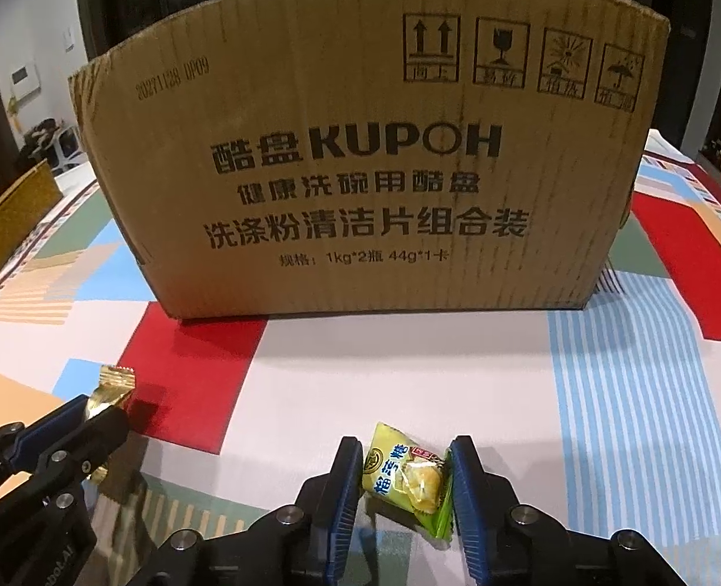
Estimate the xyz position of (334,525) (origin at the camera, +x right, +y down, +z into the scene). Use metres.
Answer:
(-0.007, 0.051, 0.069)

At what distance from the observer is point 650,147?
36.9cm

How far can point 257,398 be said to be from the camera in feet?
0.514

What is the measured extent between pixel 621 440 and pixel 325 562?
132mm

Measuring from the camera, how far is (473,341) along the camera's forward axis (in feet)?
0.536

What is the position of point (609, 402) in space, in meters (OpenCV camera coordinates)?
(0.111, 0.046, 0.129)

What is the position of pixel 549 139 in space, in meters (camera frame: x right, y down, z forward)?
(0.063, -0.056, 0.106)

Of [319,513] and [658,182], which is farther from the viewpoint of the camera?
[658,182]

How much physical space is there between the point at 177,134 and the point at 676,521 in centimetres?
25.1

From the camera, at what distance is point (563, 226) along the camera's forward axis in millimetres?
131

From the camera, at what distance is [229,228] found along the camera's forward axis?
0.481 feet

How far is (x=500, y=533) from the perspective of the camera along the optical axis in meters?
0.062

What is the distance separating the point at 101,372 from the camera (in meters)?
0.146

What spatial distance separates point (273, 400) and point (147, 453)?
7.2 centimetres

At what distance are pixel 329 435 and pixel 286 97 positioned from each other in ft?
0.418

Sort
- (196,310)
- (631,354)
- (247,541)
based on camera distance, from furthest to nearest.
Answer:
(196,310), (631,354), (247,541)

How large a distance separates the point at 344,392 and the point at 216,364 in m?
0.071

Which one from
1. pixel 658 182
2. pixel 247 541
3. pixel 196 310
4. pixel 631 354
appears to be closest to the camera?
pixel 247 541

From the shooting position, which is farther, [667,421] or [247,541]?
[667,421]

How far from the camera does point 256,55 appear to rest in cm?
9.6

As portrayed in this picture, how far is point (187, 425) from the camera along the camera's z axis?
0.493ft

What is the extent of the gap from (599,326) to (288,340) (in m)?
0.161

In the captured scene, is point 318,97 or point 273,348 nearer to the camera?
point 318,97
